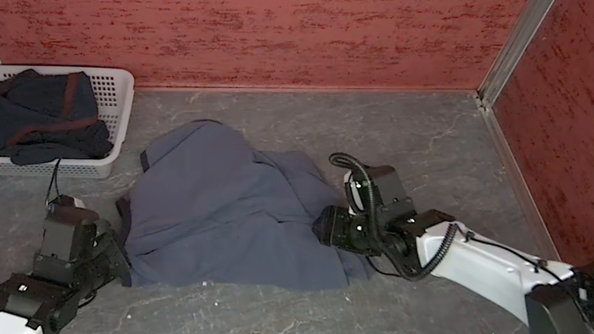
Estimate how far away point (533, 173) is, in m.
1.115
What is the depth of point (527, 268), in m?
0.520
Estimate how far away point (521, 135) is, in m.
1.173
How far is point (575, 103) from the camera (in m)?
0.987
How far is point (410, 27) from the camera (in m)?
1.126
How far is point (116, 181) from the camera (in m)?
1.068
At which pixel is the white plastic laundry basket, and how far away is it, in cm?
(113, 87), 115.6 cm
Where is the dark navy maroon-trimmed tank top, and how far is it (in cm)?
(31, 117), 107.5 cm
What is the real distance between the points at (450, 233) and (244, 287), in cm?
44.3
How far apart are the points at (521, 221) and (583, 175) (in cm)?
14.2
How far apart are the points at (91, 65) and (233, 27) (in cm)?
35.4
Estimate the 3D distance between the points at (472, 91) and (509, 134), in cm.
13.9
